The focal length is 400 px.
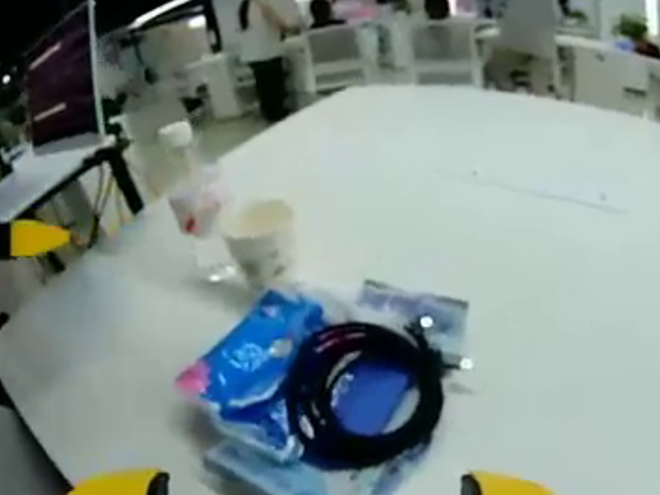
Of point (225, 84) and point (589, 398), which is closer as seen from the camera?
point (589, 398)

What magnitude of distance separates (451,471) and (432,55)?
9.147ft

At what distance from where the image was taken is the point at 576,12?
345.5 centimetres

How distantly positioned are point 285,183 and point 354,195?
0.130 m

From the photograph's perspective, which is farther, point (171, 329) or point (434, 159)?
point (434, 159)

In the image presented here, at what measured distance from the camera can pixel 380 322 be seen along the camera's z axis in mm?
316

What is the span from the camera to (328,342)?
0.291 meters

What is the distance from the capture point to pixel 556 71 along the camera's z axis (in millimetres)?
2348

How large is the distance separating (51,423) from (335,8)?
132.35 inches

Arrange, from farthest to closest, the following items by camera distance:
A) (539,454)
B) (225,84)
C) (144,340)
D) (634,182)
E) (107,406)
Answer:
(225,84)
(634,182)
(144,340)
(107,406)
(539,454)

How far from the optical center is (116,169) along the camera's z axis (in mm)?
691

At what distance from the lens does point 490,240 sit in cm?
41.8

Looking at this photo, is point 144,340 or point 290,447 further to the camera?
point 144,340

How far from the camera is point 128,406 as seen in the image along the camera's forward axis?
297 millimetres

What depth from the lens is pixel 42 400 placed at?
1.015 feet

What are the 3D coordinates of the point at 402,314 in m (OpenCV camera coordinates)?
(0.060, 0.055, 0.318)

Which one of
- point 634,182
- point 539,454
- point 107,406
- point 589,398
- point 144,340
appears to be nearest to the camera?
point 539,454

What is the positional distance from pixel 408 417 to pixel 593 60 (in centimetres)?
322.4

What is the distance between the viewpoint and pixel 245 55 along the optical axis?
300.8 centimetres

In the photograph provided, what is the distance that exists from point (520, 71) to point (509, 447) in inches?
116.75

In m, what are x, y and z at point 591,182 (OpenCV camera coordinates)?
(0.399, -0.109, 0.502)

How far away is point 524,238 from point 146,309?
43.9 cm

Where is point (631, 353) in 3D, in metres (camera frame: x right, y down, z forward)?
(0.262, 0.083, 0.258)
